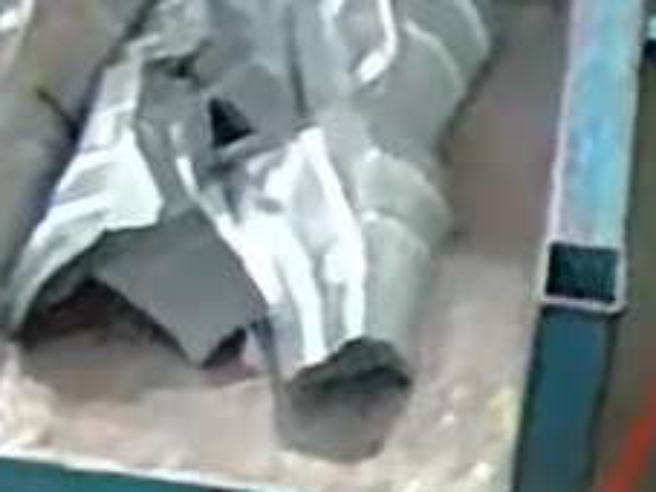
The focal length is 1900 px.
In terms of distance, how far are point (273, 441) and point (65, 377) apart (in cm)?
14.6

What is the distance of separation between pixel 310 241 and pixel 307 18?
216mm

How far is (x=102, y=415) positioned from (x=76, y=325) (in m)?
0.064

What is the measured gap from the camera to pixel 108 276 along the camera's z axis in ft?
4.170

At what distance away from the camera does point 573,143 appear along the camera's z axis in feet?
3.103

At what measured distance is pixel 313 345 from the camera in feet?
4.129

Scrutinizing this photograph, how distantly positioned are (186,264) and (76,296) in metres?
0.075

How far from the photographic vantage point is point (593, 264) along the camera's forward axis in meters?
0.896

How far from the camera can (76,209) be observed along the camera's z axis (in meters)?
1.266

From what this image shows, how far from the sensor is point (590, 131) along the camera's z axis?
948 mm

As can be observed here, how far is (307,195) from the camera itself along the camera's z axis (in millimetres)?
1352

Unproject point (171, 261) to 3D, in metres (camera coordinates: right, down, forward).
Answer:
(-0.103, 0.011, 1.271)

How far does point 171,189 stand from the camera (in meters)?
1.281

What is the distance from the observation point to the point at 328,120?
4.513 feet

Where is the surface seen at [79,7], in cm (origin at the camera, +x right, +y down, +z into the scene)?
(-18.5, -17.8, 144.6)

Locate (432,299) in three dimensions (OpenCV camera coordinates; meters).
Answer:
(0.071, 0.037, 1.300)
